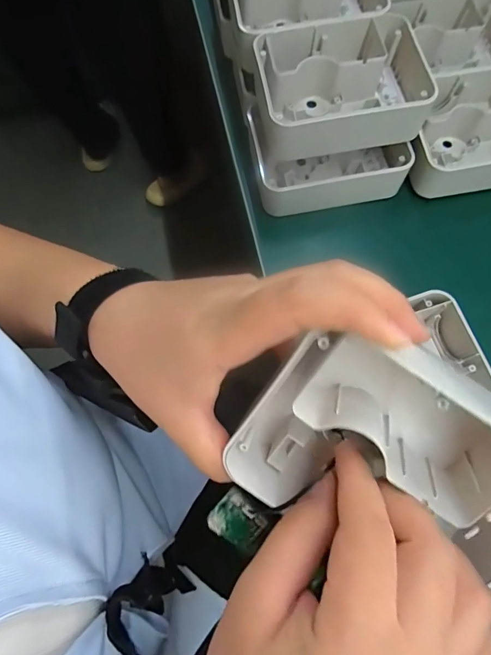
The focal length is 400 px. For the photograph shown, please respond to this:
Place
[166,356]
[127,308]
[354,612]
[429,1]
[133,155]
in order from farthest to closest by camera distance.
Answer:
[133,155] → [429,1] → [127,308] → [166,356] → [354,612]

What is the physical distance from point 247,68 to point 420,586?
0.386 m

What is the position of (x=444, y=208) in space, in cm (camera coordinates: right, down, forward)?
(17.9, -10.8, 36.2)

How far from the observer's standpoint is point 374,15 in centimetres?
32.3

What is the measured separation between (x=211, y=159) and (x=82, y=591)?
44.13 inches

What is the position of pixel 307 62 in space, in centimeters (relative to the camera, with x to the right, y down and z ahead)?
(4.8, -20.5, 30.8)

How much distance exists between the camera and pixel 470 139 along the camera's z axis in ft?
1.198

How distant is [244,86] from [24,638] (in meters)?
0.407

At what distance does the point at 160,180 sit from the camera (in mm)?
1157

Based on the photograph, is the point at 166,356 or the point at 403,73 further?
the point at 403,73

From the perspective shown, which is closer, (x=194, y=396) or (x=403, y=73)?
(x=194, y=396)

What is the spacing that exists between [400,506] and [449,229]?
28.4cm

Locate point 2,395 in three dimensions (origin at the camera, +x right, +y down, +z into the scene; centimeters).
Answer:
(-12.8, 3.6, 21.3)

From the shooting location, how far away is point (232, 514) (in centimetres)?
22.5

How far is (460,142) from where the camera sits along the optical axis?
37.0cm

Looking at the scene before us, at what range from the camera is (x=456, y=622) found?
0.490 ft

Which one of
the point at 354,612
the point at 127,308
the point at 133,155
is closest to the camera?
the point at 354,612

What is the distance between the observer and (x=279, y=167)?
372 millimetres

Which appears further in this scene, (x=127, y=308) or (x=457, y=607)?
(x=127, y=308)

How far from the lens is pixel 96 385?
24.3 centimetres

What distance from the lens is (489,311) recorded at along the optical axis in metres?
0.359

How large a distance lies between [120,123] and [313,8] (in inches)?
39.53

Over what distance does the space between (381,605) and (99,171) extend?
132.8cm
